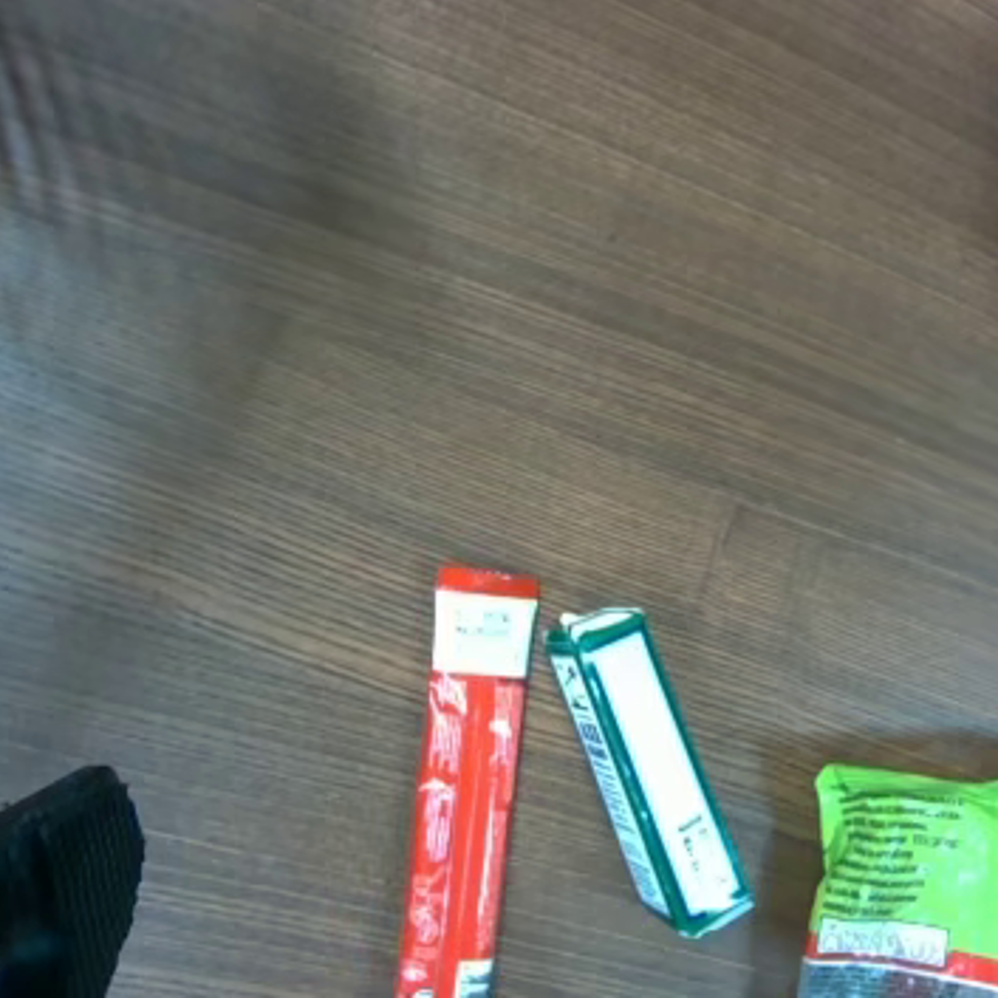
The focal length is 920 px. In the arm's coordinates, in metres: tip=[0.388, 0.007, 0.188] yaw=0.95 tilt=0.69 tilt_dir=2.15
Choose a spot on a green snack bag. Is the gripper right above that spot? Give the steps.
Green snack bag: at (931, 914)
Going straight down, the gripper lands at: (408, 708)
Error right in the image ≈ 0.173 m
Error up in the image ≈ -0.068 m
Image right, in the arm's axes = (cos(yaw), sin(yaw)) = (cos(0.95), sin(0.95)) = (0.582, 0.813)
Image up, in the arm's axes = (-sin(yaw), cos(yaw)) = (-0.813, 0.582)
Move = error right × image right + error up × image up = 0.173 × (0.582, 0.813) + (-0.068) × (-0.813, 0.582) = (0.156, 0.101) m
Target = tip + move = (0.388, 0.007) + (0.156, 0.101) = (0.544, 0.108) m
Distance to move = √(0.156² + 0.101²) = 0.186 m
Lined up (within 0.02 m)? 0.186 ≥ 0.02, so no
